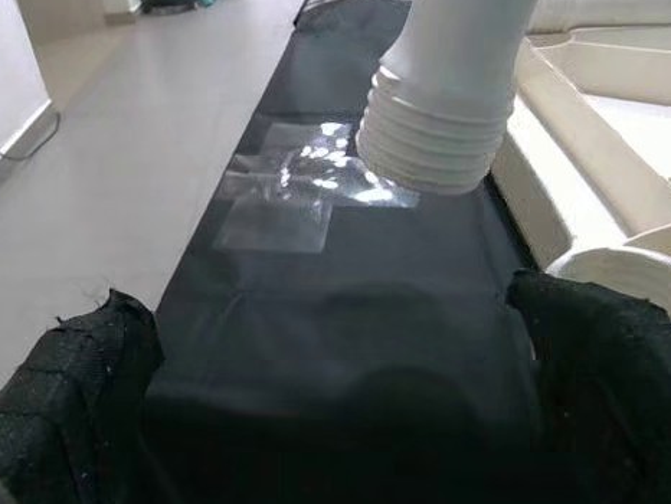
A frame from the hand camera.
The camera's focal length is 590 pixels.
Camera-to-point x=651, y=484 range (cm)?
approximately 7.1cm
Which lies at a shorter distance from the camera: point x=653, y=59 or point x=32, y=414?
point x=32, y=414
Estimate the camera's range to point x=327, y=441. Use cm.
approximately 20.4cm
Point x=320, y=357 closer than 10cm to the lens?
no
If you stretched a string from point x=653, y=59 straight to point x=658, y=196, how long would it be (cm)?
approximately 18.9cm
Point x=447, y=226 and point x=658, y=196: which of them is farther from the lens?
point x=447, y=226
